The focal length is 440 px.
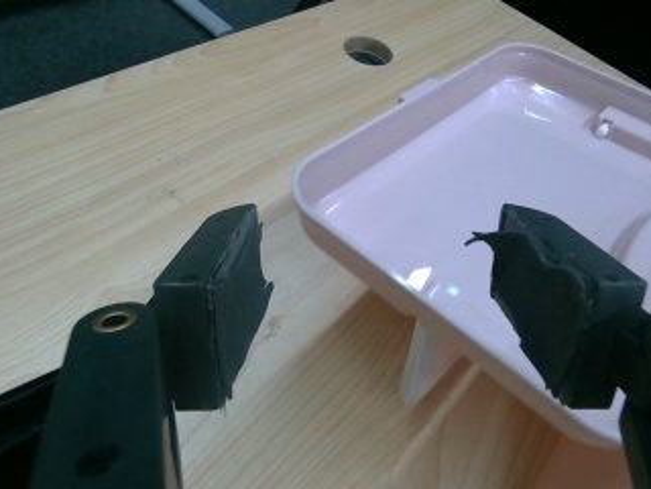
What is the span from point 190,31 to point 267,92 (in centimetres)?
132.0

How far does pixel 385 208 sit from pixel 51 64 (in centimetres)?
144.1

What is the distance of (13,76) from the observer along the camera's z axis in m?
1.244

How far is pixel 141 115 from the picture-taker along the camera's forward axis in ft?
1.084

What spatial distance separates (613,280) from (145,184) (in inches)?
11.12

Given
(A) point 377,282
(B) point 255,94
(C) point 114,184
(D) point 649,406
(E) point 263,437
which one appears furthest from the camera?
(B) point 255,94

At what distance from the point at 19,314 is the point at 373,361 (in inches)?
7.40

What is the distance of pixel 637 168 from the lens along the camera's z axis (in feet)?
0.805

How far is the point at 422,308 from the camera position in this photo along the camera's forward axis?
0.543 ft

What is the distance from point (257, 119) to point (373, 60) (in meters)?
0.149

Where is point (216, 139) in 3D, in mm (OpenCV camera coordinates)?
(-79, -77, 328)

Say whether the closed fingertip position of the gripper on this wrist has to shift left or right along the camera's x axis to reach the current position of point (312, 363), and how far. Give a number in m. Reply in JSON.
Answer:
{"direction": "left", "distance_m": 0.023}

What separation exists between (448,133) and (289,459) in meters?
0.192

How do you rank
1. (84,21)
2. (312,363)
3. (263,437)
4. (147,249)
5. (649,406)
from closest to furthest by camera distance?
(649,406), (263,437), (312,363), (147,249), (84,21)

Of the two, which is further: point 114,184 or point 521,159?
point 114,184

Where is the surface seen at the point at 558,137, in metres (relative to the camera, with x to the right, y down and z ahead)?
(0.141, -0.065, 0.259)

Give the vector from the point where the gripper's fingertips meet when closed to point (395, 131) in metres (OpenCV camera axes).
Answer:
(0.020, -0.064, 0.108)

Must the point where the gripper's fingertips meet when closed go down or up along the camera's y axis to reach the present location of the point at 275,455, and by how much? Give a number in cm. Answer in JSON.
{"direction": "down", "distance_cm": 9.4}

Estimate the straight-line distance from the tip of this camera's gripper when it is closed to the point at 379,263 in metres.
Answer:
0.057

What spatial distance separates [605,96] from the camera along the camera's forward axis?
26.0 centimetres

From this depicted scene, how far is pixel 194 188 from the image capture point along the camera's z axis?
0.299 m

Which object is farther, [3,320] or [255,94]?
[255,94]

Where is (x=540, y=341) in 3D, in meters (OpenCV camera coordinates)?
(0.042, 0.019, 0.084)

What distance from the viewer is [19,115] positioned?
312 millimetres

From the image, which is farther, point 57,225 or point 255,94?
point 255,94

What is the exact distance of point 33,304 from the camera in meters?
0.239

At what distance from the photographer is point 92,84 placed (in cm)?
34.1
